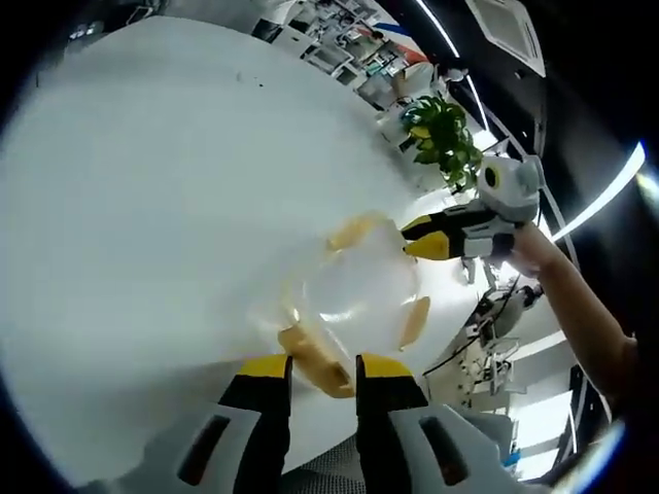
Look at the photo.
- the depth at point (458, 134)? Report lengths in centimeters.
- around 53.1 cm
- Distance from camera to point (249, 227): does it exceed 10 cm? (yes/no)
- yes
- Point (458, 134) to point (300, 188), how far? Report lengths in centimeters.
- around 60.6 cm
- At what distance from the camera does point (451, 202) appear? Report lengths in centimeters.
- around 131.3 cm
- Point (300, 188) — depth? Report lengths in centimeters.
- around 27.8 cm
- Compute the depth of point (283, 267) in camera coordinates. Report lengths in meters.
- around 0.212 m
